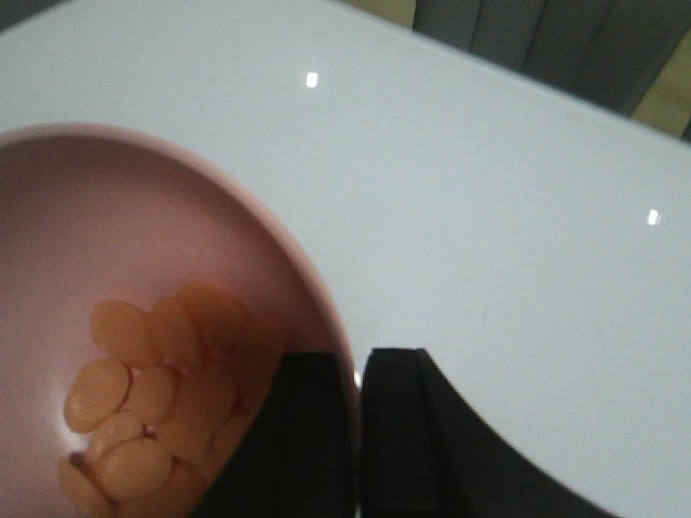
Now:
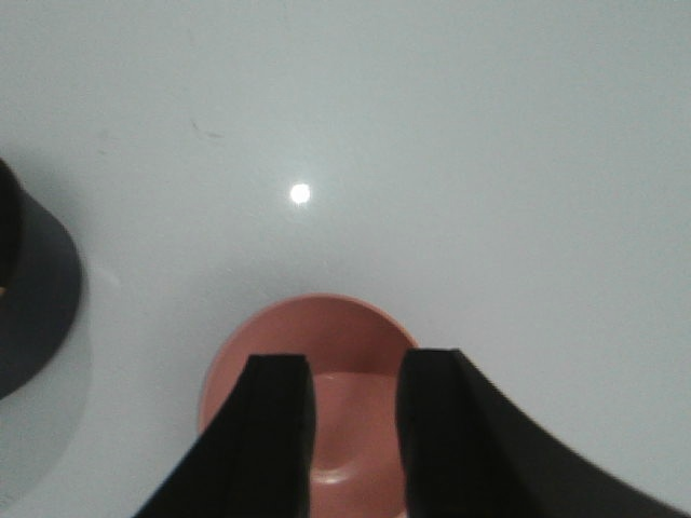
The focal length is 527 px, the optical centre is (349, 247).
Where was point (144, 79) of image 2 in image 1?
[422, 310]
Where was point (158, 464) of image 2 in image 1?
out of view
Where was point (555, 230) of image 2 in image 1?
out of view
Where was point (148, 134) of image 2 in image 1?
hidden
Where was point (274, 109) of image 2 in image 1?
[582, 402]
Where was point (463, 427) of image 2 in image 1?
on the gripper
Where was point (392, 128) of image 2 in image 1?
out of view
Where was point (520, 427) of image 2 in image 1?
on the gripper
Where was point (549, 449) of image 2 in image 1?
on the gripper
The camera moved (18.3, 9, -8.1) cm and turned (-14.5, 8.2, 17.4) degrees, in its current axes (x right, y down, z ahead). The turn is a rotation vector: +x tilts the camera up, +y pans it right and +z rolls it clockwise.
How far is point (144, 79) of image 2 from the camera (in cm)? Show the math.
In image 1: (422, 310)
Lens distortion: small
With the camera's turn undone = (422, 310) rotated by (14.5, -8.2, -17.4) degrees = (342, 164)
Shift in x = 342 - 144 = 198 px
Pixels from centre = 342 - 349 = -7 px
Depth = (focal length * move right - pixels from centre * move ahead) / shift = (527 * 18.3 - (-7) * (-8.1)) / 198 = (9644.1 - 56.7) / 198 = 9587.4 / 198 = 48.4 cm
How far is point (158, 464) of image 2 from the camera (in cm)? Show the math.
In image 1: out of view, so can't triangulate
Depth by eye ~ 34.8 cm
